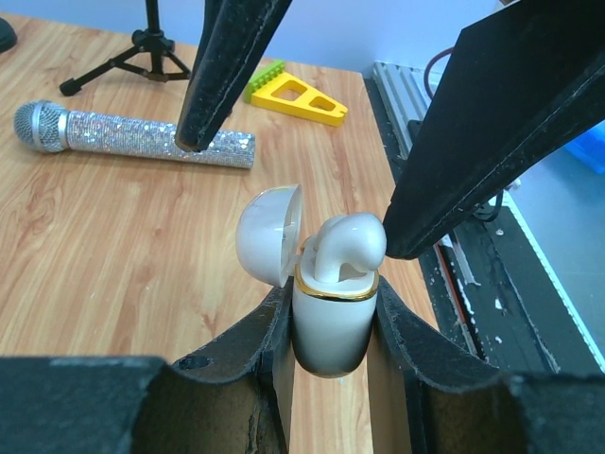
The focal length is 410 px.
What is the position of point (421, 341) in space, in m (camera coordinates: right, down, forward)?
(0.025, 0.024, 0.085)

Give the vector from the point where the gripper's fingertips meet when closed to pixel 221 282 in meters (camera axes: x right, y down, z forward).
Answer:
(-0.082, 0.030, 0.219)

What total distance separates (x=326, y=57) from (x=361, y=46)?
67mm

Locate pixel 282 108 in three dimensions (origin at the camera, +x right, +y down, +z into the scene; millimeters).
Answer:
(-27, -165, 574)

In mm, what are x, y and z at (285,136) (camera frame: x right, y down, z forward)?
(-22, -118, 540)

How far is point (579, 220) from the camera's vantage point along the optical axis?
52.0cm

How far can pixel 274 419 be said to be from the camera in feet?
0.253

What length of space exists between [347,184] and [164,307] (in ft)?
0.832

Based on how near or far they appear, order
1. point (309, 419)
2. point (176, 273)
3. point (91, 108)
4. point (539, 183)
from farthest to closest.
point (539, 183)
point (91, 108)
point (176, 273)
point (309, 419)

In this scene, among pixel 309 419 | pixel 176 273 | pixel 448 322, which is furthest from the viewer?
pixel 448 322

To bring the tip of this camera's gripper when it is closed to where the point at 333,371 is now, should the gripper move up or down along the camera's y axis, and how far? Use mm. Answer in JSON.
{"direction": "down", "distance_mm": 18}

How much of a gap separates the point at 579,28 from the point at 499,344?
13.69 inches

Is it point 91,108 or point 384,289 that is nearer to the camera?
point 384,289

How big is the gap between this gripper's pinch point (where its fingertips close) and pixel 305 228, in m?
0.281

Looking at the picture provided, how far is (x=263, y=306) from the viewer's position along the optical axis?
0.355 feet

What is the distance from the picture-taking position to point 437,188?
99 mm

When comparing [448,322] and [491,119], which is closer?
[491,119]

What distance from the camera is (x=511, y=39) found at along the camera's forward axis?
0.096 metres

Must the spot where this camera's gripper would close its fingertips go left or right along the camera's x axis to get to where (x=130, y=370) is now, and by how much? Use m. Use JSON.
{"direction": "left", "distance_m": 0.026}

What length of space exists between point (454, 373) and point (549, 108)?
0.057 meters

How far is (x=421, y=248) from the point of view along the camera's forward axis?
0.342ft

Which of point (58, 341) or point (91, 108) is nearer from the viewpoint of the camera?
point (58, 341)

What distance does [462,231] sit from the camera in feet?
1.535

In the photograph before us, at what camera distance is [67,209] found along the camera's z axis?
15.65 inches

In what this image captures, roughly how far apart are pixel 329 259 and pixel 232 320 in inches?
10.33

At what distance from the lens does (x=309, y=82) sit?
2.159ft

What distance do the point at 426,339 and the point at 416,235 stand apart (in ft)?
0.088
